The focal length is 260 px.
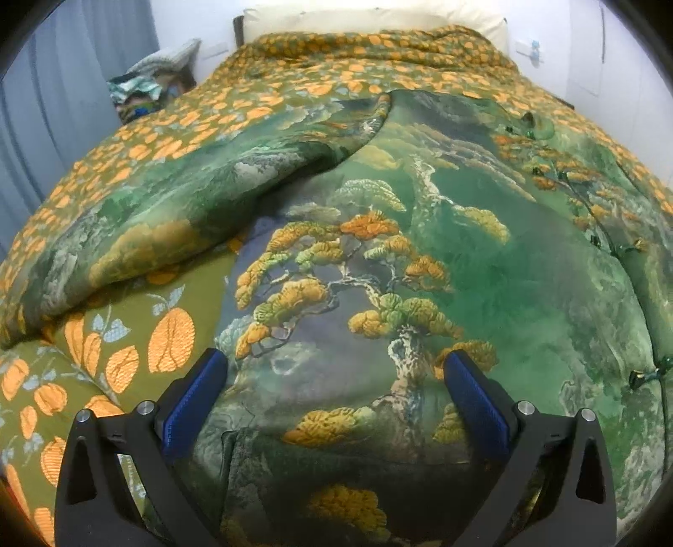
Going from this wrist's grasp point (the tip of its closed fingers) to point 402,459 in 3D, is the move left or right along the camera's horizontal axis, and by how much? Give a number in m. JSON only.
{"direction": "right", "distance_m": 0.024}

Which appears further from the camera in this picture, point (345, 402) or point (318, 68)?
point (318, 68)

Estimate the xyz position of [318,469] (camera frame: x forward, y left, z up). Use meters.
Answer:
(0.071, 0.005, -0.063)

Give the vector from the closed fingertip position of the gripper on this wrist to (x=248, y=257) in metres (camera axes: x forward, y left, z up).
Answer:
(0.001, 0.044, 0.047)

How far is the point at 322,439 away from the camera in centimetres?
7.8

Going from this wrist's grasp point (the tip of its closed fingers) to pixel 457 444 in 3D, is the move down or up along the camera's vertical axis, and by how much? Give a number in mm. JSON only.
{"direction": "down", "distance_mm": 23}

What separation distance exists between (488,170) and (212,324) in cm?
20.2

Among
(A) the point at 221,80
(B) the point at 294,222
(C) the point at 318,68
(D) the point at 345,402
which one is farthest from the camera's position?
(A) the point at 221,80

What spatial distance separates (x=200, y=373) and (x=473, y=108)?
0.345m

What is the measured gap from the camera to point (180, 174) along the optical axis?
0.569 feet

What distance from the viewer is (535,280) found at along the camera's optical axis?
97 mm

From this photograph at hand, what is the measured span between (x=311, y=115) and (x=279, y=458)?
253 millimetres

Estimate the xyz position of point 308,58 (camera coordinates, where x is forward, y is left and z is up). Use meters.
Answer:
(0.877, 0.118, 1.022)

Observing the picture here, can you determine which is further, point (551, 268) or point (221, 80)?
point (221, 80)

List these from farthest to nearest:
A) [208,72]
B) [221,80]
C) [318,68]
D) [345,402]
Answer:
[208,72], [221,80], [318,68], [345,402]

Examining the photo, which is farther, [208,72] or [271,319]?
[208,72]

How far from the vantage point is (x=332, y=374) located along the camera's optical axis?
9.0cm

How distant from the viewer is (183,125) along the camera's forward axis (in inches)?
14.68

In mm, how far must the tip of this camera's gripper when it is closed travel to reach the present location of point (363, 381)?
45

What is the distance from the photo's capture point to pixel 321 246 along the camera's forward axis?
0.123 metres

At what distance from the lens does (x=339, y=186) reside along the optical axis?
0.463 feet

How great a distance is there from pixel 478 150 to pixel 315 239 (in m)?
0.158

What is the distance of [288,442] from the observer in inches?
3.09

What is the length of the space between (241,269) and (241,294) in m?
0.016

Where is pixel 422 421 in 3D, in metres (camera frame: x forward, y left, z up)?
(0.078, -0.031, -0.049)

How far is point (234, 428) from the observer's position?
81mm

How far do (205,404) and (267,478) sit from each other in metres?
0.035
